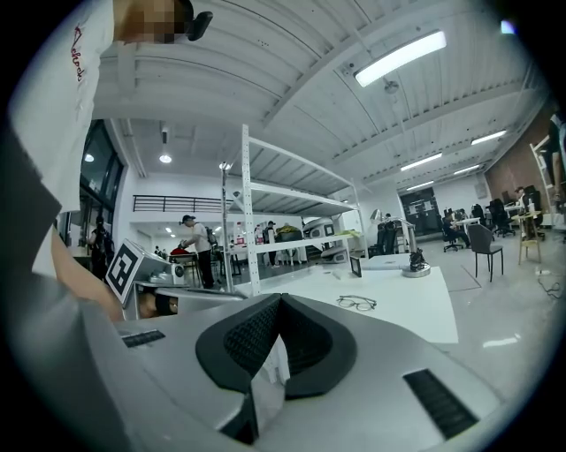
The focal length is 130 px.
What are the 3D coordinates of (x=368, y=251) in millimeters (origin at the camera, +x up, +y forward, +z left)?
(-589, 2683, -1897)

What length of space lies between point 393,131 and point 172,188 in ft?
22.765

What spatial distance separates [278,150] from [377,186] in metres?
4.857

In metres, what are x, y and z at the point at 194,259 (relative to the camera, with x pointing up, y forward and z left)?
(-0.676, 2.308, 1.781)

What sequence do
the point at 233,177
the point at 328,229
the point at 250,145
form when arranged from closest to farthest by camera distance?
the point at 250,145, the point at 233,177, the point at 328,229

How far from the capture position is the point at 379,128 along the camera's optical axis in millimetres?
1899

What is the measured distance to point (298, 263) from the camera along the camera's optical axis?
4.299 metres

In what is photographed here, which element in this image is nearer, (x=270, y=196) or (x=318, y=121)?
(x=270, y=196)

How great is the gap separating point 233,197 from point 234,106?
152.2 cm

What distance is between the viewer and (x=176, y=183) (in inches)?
170.32

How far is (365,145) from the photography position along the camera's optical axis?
2.286 meters

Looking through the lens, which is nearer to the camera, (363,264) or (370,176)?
(363,264)

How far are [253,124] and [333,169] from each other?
90.45 inches

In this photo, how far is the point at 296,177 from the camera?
5.474 feet

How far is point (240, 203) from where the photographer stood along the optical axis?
0.927 meters

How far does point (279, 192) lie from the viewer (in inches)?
39.32

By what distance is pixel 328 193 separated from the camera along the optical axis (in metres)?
2.392
